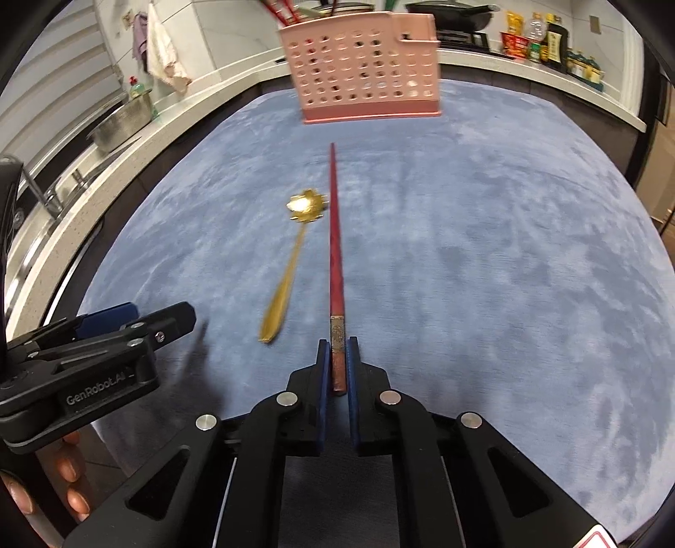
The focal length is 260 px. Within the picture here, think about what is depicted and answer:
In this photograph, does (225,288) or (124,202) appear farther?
(124,202)

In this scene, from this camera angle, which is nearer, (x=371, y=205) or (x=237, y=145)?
(x=371, y=205)

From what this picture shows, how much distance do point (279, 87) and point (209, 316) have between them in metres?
0.77

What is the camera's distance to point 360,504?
0.277 feet

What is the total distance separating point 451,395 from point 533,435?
2.03 inches

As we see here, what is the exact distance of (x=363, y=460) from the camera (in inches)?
3.82

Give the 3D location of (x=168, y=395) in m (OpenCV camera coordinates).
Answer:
(-0.109, 0.072, 0.130)

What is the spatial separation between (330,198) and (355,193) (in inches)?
0.80

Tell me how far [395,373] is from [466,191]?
149 millimetres

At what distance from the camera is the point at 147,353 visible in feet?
0.25

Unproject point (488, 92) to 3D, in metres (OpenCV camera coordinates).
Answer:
(0.272, -0.350, 0.321)

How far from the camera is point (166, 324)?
0.11 m

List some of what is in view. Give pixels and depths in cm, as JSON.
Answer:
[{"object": "gold spoon", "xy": [291, 261], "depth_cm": 16.9}, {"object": "long red chopstick", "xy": [336, 249], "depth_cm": 16.6}, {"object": "pink perforated utensil basket", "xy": [365, 68], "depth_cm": 22.4}]

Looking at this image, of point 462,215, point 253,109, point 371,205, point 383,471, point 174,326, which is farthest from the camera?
point 253,109

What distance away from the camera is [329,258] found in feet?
0.54

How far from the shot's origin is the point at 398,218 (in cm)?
17.3

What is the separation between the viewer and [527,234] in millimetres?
146

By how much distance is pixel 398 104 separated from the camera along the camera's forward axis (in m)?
0.26
